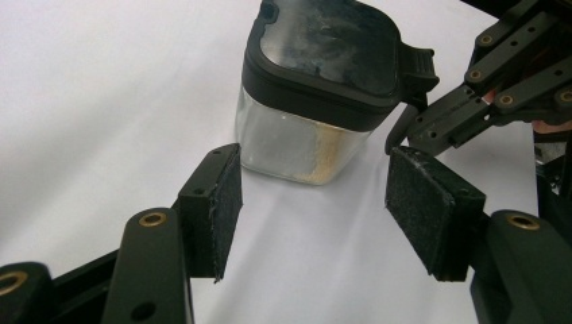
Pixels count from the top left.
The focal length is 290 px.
Checking: how far is pixel column 66, row 191 from my camera right now? Answer in m. Answer in JSON. Answer: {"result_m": 0.16}
Checking: how far is pixel column 39, row 19 from my camera right now? Answer in m. Answer in JSON. Answer: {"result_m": 0.21}
Checking: how far is pixel column 364, row 100 from my camera right now? Answer in m. Answer in JSON. Answer: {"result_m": 0.13}
Checking: how far is pixel column 177, row 33 from my camera right now? Answer in m. Answer in JSON. Answer: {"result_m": 0.24}
Checking: how far is pixel column 208, row 50 from my camera right now? Answer in m. Answer in JSON. Answer: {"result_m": 0.24}
Checking: how far is pixel column 108, row 119 from my camera right now? Answer in m. Answer in JSON. Answer: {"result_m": 0.19}
What's the camera depth reading for pixel column 165, row 61? Answer in m. Answer in JSON. Answer: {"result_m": 0.22}
Pixel column 177, row 33 and pixel column 108, row 119: distance? Answer in m. Answer in JSON. Answer: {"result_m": 0.10}
